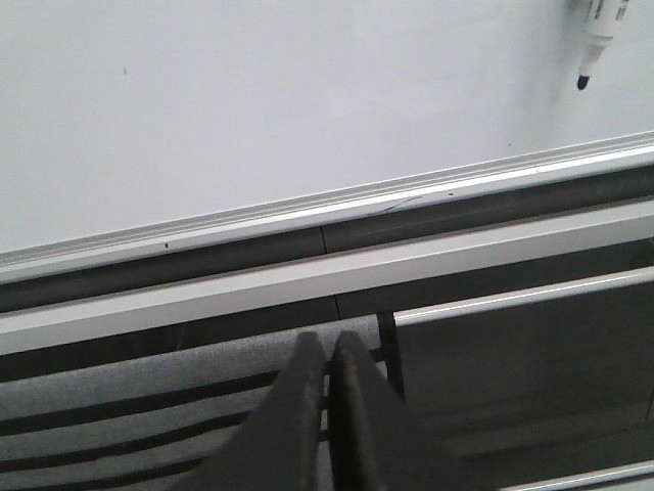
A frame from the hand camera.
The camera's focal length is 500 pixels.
Please report the distance between the fingertips and the marker. A rough figure will do. Tell me briefly.
About 199 millimeters from the marker.

